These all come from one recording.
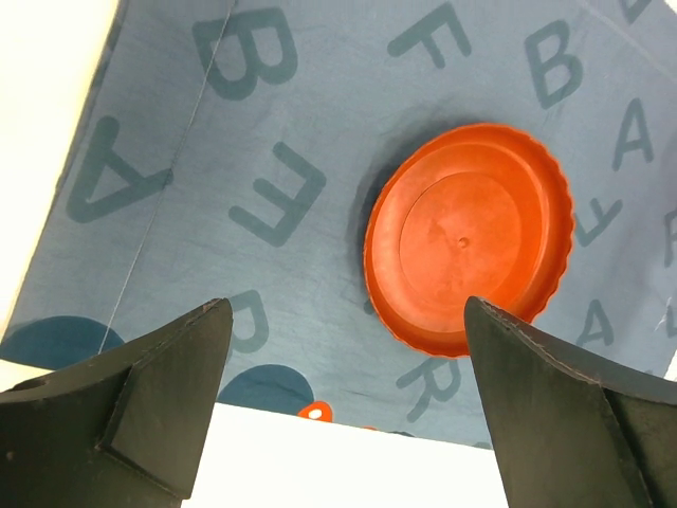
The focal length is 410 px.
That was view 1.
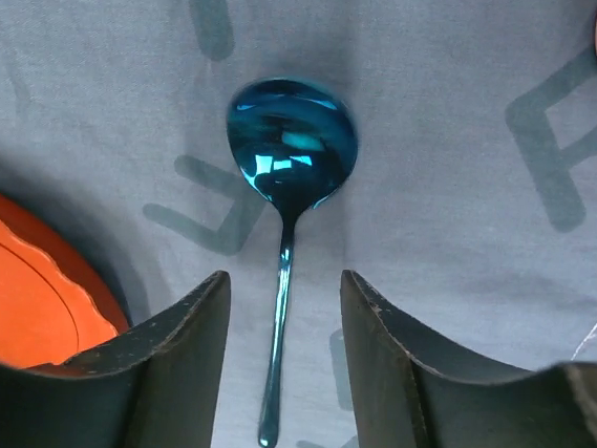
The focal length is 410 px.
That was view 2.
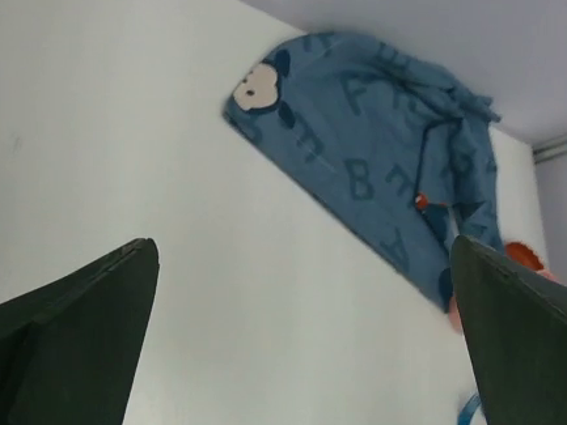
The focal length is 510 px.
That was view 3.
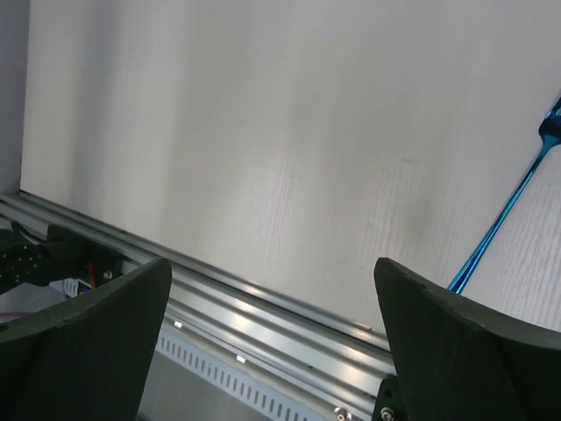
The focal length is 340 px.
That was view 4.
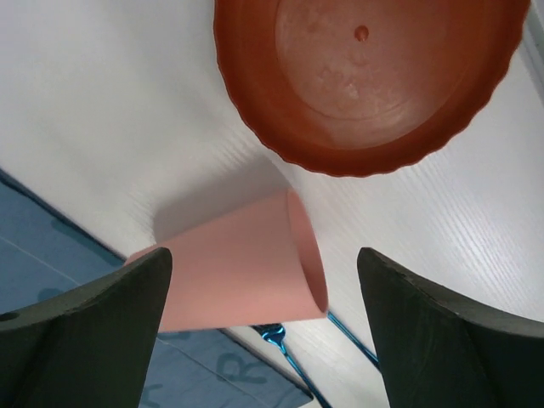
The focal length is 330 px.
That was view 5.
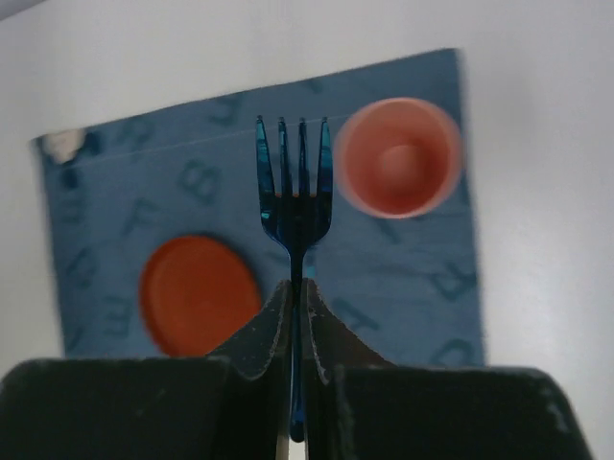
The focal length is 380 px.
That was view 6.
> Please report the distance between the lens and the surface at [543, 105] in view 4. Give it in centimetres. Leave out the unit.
27.2
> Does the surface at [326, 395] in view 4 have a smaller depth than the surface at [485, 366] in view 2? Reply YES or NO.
NO
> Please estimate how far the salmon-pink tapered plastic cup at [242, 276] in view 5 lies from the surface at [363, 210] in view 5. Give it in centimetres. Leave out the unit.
11.6
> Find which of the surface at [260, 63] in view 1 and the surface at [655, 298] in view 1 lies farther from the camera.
surface at [655, 298] in view 1
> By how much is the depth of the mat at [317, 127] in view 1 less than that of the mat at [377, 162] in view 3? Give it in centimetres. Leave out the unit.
41.9
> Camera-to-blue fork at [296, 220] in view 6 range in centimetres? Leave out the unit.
14.0
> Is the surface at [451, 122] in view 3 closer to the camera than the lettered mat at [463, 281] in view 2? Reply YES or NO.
NO
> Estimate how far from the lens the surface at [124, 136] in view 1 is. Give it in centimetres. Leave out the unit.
22.8
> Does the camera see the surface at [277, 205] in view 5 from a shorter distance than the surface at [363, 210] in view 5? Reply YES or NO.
YES
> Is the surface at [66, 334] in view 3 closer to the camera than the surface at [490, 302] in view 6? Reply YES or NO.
YES
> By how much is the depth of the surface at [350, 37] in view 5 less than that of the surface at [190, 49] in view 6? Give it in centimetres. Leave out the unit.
25.6
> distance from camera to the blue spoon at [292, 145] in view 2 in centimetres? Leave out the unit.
12.4
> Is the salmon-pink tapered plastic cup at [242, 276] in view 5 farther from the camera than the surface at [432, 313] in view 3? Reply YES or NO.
NO
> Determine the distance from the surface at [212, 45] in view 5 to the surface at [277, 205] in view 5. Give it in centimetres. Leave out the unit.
10.5
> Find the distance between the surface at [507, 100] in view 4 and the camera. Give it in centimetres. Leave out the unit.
28.3
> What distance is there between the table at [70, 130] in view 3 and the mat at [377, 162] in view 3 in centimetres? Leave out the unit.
38.9
